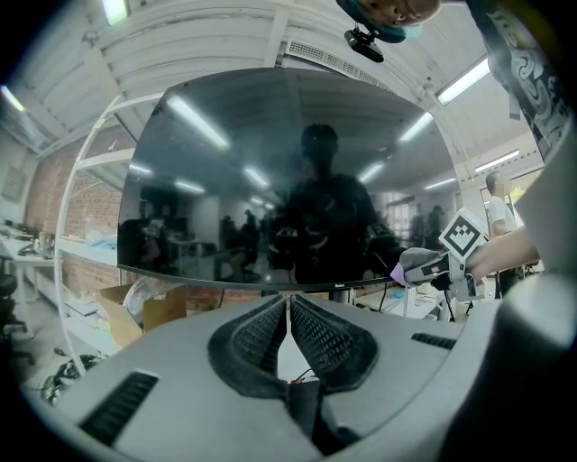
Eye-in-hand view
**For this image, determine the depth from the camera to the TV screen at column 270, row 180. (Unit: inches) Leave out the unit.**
10.7

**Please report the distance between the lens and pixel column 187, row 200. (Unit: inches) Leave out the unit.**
10.8

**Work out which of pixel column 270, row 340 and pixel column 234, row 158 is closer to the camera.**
pixel column 270, row 340

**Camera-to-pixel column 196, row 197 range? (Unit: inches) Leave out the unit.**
10.9

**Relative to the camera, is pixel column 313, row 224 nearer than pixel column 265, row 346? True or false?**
False.

